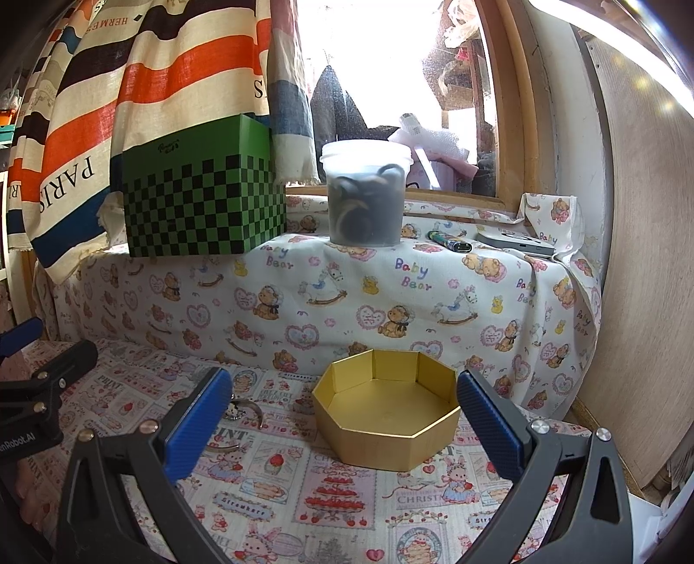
Measure the surface at (316, 360) to the surface at (505, 231), straight line.
A. 30 cm
B. 44 cm
C. 66 cm

A. 30 cm

Estimate, in the real 3D scene, the distance from the surface at (307, 476) to the surface at (178, 252).
A. 58 cm
B. 38 cm
C. 91 cm
D. 24 cm

D. 24 cm

Not the pixel distance, the real one: how far is the surface at (524, 226) from the surface at (405, 80)?
A. 120 cm
B. 63 cm

B. 63 cm

Depth estimate for the surface at (270, 283), please.
A. 12 cm
B. 26 cm

B. 26 cm

which is nearer, the surface at (524, 226) or the surface at (405, 80)
A. the surface at (524, 226)
B. the surface at (405, 80)

A. the surface at (524, 226)

